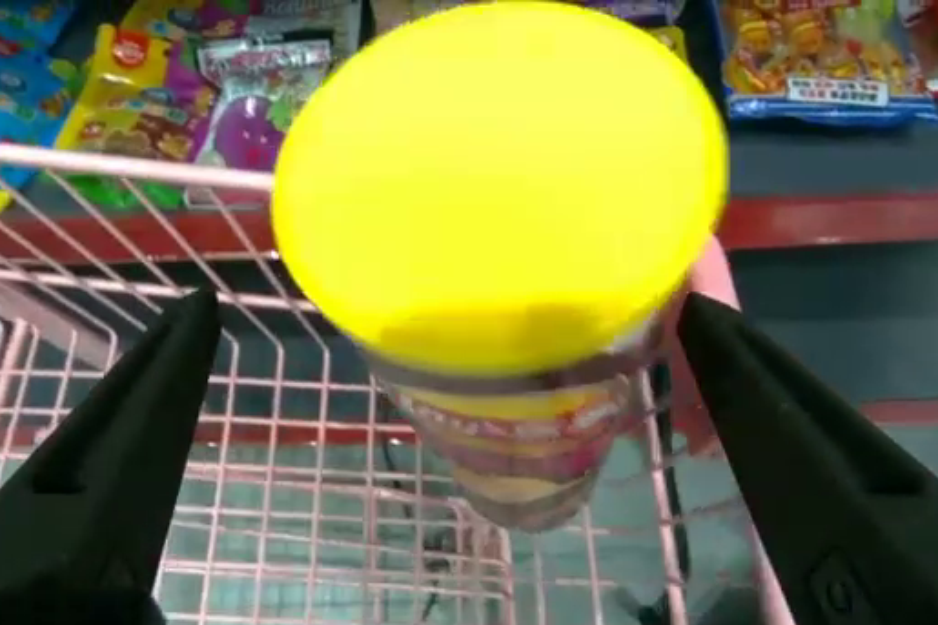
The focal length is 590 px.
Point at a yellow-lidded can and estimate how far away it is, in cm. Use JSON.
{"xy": [501, 192], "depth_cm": 9.1}
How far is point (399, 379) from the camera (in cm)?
10.0
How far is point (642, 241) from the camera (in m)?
0.08
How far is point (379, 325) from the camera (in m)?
0.09
